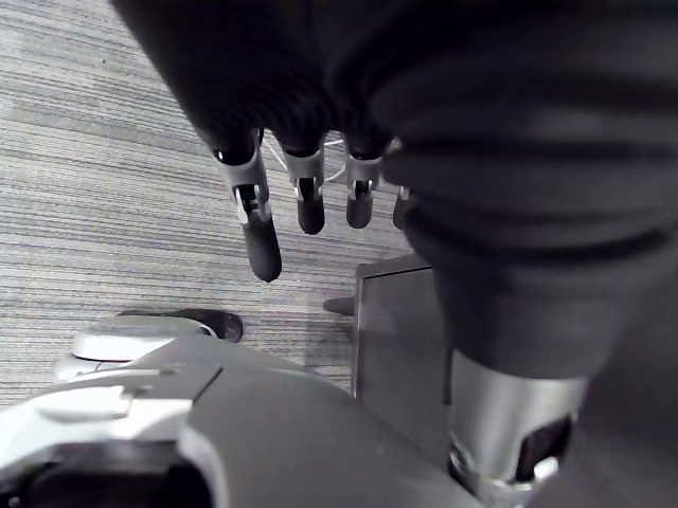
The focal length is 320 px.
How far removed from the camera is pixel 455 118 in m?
0.055

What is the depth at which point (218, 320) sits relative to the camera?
20.77 inches

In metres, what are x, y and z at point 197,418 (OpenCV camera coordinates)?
(-0.036, 0.038, 0.078)

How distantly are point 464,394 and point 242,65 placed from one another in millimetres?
91

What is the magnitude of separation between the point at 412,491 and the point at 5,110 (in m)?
0.700

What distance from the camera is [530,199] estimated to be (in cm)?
5.3

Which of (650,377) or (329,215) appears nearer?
(650,377)

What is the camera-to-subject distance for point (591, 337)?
62mm

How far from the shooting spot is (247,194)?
140mm

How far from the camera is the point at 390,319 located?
0.337 metres

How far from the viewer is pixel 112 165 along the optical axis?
50.4 cm

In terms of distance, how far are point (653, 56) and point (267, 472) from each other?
0.096m

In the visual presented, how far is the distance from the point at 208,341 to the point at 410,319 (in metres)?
0.200

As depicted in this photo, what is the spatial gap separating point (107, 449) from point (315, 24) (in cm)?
10.4

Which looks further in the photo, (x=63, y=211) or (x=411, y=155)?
(x=63, y=211)

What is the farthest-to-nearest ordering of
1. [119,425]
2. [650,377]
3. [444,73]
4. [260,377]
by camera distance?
[650,377] > [260,377] > [119,425] > [444,73]

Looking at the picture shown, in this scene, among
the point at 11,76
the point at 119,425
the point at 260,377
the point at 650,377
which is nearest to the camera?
the point at 119,425

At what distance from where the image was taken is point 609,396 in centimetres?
14.1

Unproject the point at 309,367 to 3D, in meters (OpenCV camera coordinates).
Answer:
(-0.071, 0.198, 0.612)

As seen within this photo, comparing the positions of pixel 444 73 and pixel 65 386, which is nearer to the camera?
pixel 444 73

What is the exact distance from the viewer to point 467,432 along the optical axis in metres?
0.075

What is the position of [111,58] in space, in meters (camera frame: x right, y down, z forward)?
(-0.373, -0.327, 0.504)

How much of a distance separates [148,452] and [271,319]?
519mm
